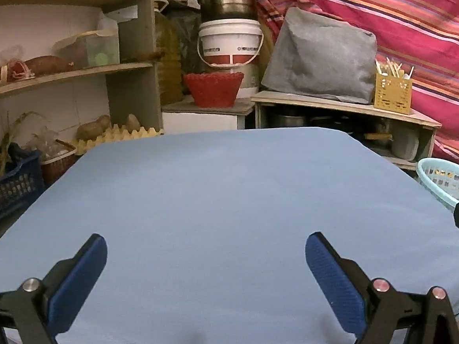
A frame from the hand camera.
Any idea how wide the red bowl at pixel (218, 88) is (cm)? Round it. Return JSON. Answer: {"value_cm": 18}
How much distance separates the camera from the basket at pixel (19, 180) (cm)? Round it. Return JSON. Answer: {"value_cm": 44}
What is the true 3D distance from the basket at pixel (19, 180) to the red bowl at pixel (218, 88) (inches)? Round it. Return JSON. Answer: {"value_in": 27}
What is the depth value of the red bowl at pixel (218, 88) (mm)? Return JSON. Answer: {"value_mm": 841}
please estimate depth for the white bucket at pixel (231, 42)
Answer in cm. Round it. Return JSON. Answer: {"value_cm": 96}
